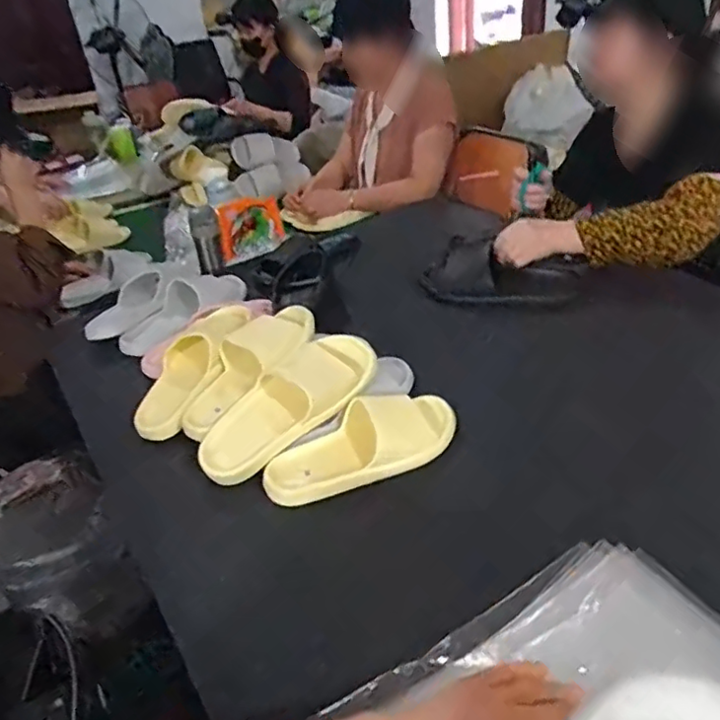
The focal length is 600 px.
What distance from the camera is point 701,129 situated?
1.270 meters

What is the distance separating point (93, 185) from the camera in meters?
2.623

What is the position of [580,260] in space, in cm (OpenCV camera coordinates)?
(39.9, -17.9, 109.2)

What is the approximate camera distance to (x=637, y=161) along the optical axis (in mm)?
1294

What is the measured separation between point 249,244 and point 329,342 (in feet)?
2.489

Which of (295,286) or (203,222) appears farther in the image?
(203,222)

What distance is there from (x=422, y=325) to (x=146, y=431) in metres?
0.526

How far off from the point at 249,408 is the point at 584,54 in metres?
1.133

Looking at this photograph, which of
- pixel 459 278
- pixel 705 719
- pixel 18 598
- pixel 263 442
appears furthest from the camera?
pixel 459 278

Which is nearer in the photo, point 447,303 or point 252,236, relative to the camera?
point 447,303

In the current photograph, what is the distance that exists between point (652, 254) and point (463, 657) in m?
0.815

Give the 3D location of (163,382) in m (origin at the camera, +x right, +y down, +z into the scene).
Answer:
(-0.303, 0.034, 0.931)

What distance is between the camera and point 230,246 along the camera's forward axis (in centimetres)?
146.6

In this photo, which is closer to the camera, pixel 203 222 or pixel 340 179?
pixel 203 222

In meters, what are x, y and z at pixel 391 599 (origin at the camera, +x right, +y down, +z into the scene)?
(0.050, 0.383, 0.968)

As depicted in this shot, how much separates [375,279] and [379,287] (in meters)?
0.023

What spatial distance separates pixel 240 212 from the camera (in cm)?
142.9

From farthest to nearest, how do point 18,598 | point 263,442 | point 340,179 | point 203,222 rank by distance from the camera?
point 340,179, point 203,222, point 18,598, point 263,442

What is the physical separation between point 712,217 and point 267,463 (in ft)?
2.829

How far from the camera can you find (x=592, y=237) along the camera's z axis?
1.064m

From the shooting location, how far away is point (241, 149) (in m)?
2.296

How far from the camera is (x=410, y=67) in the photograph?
1923mm

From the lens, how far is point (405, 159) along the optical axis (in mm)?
2044
